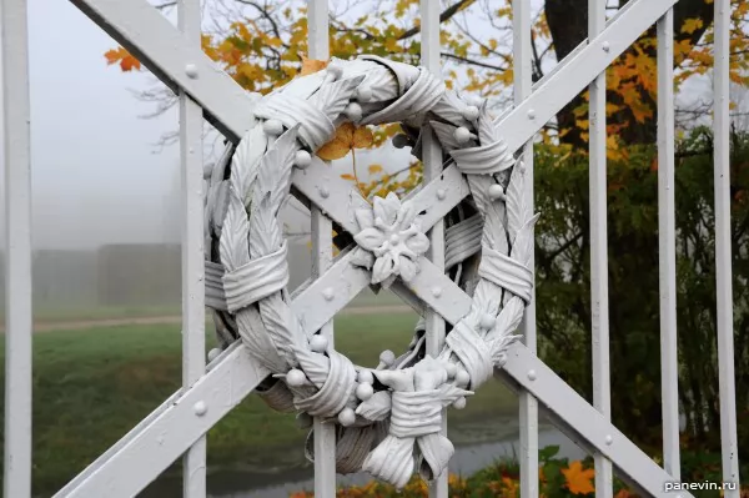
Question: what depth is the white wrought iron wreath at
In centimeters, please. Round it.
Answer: 138 centimeters.

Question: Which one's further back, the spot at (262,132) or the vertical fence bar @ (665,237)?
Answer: The vertical fence bar @ (665,237).

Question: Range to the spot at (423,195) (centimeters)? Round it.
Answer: 143 centimeters.

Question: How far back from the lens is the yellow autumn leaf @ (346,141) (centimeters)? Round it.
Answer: 139 centimeters.

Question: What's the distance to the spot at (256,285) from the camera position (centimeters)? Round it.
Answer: 129 centimeters.

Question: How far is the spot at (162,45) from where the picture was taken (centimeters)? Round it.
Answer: 128 centimeters.

